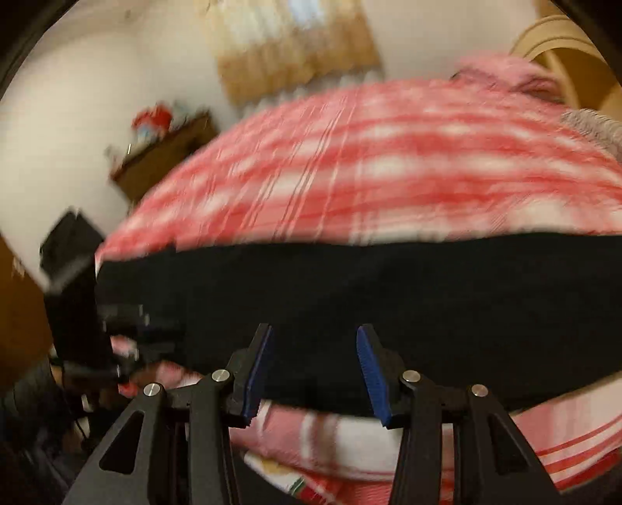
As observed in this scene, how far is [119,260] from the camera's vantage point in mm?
395

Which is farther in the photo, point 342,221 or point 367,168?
point 367,168

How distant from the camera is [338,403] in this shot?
0.132m

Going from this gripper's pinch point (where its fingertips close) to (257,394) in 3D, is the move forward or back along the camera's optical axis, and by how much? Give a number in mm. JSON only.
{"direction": "back", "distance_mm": 54}

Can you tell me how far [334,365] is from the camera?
5.86 inches

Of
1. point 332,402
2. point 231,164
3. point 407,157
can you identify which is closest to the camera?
point 332,402

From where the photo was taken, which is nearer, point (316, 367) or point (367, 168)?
point (316, 367)

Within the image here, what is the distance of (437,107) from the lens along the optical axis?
502 mm

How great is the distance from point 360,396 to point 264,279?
5.53 inches

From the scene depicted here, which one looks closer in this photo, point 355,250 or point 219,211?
point 355,250

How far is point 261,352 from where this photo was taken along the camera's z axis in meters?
0.092

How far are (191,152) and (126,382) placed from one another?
254.1cm

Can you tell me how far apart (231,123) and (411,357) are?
275.4cm

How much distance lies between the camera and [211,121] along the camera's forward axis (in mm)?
2128

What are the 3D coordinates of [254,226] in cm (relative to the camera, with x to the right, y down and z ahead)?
(-8.1, -5.5, 31.8)

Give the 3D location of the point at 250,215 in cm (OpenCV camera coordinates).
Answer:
(-9.5, -7.8, 34.6)

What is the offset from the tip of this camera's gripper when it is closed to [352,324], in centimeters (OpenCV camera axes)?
(2.6, 0.4, 3.5)

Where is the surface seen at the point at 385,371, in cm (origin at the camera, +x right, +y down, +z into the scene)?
(2.6, 3.7, 7.7)

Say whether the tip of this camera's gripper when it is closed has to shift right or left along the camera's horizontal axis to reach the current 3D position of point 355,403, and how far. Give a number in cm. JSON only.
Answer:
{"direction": "right", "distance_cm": 2.4}

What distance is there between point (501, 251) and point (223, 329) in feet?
0.839

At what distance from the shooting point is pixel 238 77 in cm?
169.5

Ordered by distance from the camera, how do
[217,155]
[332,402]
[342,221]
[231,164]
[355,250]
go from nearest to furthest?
[332,402]
[355,250]
[342,221]
[231,164]
[217,155]

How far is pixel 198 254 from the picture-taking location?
0.292 m

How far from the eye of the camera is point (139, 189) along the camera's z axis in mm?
1566

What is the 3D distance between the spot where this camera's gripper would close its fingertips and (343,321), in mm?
44

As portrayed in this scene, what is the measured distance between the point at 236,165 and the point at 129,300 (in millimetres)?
420

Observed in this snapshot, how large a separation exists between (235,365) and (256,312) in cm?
12.5
